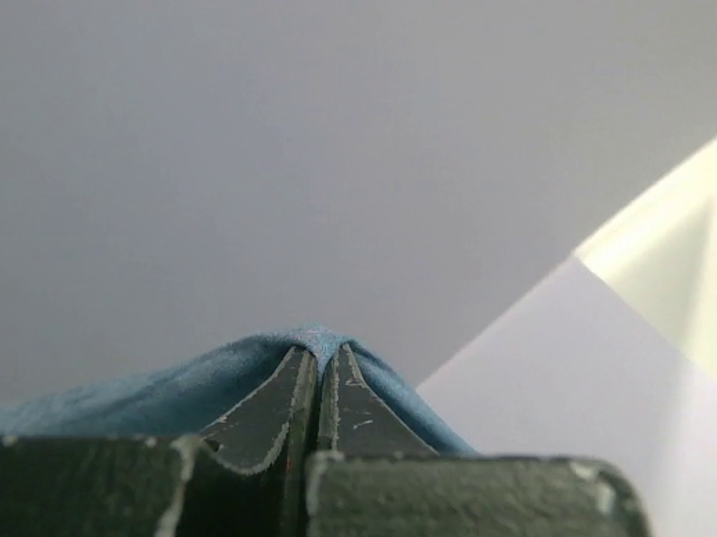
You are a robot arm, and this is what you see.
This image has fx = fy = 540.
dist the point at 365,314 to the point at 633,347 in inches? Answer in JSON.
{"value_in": 18}
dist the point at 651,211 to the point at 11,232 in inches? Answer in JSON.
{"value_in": 39}
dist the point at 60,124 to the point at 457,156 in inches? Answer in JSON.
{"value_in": 16}
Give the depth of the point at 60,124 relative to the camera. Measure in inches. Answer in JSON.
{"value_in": 14}
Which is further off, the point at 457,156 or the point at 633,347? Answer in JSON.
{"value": "point at 633,347"}
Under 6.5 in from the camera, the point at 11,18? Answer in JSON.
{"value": false}
